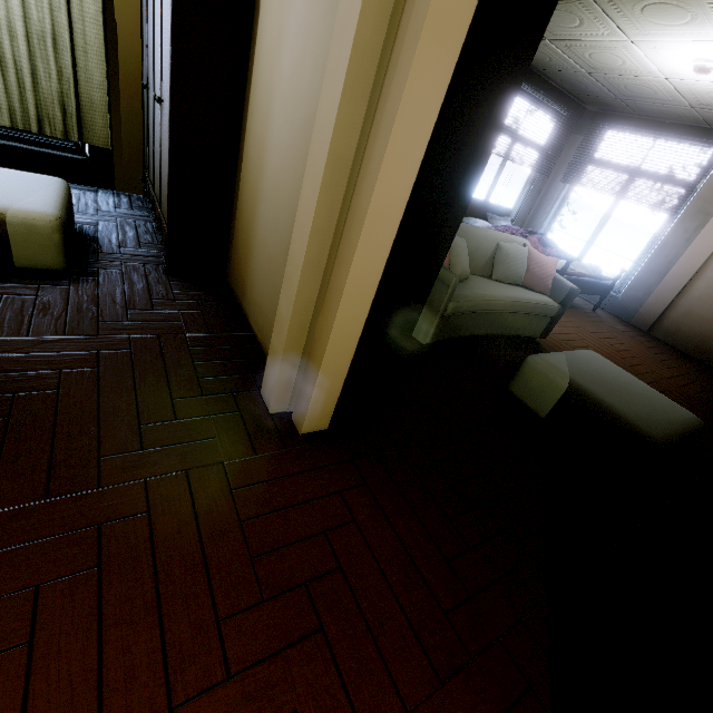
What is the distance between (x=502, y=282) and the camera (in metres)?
3.62

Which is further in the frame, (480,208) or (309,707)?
(480,208)

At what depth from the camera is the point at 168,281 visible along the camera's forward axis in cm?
263

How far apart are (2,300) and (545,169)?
8126 millimetres

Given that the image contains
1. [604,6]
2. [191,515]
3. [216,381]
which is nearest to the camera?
[191,515]

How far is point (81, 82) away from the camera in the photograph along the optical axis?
3.23 m

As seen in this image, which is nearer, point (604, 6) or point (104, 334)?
point (104, 334)

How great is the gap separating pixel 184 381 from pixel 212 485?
650mm

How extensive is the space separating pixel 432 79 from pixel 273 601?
5.52ft

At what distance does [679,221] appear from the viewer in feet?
18.0

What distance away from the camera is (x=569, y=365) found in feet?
8.36

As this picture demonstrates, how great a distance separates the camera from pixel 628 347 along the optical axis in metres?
4.82

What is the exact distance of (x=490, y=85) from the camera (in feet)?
4.04

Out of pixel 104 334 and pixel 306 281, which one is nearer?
pixel 306 281

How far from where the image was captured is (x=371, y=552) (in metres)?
1.38

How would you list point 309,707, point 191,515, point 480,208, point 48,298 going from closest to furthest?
point 309,707
point 191,515
point 48,298
point 480,208

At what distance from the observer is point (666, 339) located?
5680 mm

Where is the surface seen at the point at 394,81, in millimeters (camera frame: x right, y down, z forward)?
(114, -818, 1062)

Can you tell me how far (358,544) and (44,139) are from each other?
181 inches

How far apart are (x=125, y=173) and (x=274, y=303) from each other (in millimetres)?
3185

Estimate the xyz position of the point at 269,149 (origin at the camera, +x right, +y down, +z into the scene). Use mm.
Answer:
(-492, -1163, 2006)

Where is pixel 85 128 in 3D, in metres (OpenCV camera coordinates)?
(-2.60, -2.19, 3.42)

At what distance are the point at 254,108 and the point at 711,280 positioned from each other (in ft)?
21.6
